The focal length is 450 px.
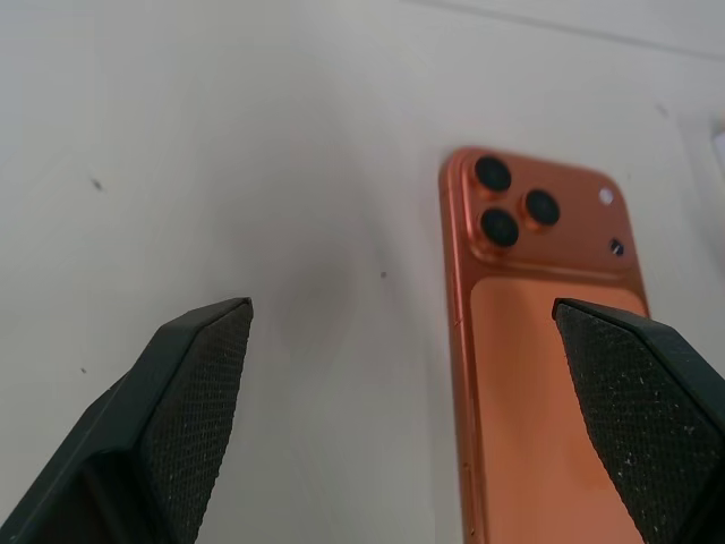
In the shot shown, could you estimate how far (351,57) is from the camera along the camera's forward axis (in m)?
0.156

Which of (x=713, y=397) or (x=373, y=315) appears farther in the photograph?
(x=373, y=315)

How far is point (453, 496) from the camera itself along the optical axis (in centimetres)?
12.3

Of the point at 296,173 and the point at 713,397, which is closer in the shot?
the point at 713,397

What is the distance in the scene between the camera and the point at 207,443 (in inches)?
2.99

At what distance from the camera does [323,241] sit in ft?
0.434

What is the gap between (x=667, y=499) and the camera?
64 mm

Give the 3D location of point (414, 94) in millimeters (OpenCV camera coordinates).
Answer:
(19, -65, 161)

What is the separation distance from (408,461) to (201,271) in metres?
0.075

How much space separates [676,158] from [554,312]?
150 millimetres

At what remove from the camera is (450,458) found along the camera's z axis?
0.127 meters

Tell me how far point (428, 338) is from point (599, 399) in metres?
0.058

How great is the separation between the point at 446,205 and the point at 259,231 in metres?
0.063

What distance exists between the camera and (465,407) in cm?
13.0

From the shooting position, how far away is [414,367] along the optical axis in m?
0.131

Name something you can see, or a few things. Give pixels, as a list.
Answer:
- phone (544, 341)

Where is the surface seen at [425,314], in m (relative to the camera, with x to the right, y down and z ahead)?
(0.019, 0.012, 0.138)

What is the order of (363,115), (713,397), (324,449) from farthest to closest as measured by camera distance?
(363,115), (324,449), (713,397)
